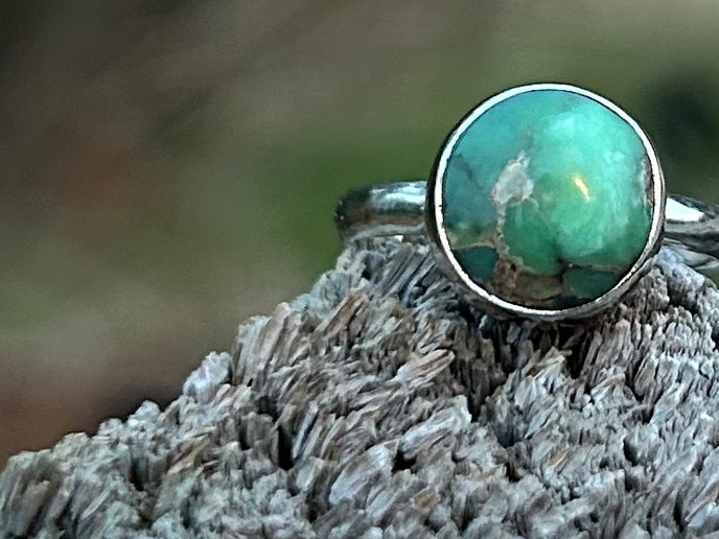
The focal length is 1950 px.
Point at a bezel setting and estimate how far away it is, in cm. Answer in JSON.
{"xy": [502, 302], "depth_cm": 9.2}
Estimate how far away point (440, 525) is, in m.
0.076
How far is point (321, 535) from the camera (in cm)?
7.5
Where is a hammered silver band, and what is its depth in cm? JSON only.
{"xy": [410, 218], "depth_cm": 9.9}
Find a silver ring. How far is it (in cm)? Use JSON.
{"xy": [542, 205], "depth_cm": 9.5}
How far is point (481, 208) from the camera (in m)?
0.095
